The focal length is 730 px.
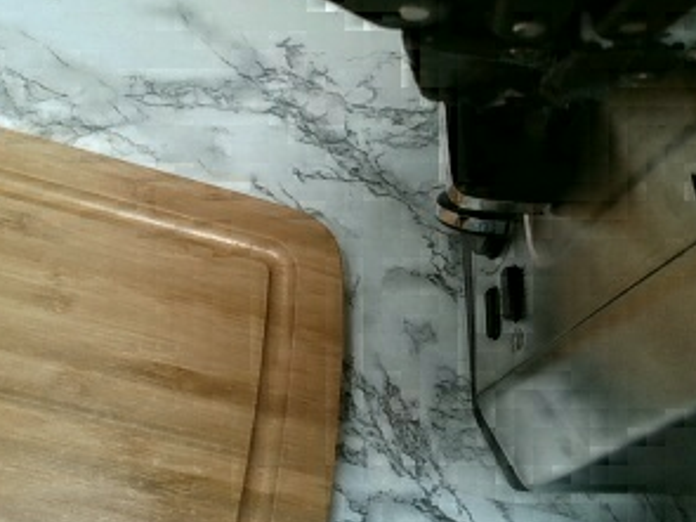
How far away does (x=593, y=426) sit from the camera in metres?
0.179

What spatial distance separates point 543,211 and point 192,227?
0.390 ft

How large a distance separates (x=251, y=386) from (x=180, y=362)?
23 millimetres

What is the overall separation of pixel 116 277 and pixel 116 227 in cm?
1.8

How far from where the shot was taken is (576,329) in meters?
0.173

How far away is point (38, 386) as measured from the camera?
0.712 ft

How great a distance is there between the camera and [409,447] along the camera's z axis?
249 mm

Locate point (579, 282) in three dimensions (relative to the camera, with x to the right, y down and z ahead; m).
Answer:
(0.055, 0.005, 0.172)

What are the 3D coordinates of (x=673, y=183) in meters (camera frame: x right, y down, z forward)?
(0.062, -0.015, 0.138)

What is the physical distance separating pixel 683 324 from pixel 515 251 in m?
0.073

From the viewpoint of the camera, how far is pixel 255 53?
307mm

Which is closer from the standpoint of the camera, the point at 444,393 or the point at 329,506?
the point at 329,506

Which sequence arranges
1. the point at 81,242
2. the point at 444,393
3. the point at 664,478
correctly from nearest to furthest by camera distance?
the point at 664,478, the point at 81,242, the point at 444,393

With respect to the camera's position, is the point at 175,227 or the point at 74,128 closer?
the point at 175,227

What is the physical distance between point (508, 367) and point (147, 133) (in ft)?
0.537

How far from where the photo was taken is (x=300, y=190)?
28.3 cm

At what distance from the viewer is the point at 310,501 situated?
0.218m

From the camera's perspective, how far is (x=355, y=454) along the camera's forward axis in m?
0.245

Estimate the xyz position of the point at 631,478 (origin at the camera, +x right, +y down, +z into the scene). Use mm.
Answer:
(81, 62, 208)

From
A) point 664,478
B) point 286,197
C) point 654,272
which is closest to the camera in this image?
point 654,272

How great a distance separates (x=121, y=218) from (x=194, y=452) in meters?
0.081

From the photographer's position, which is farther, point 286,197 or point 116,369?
point 286,197

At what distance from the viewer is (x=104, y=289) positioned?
0.233 m
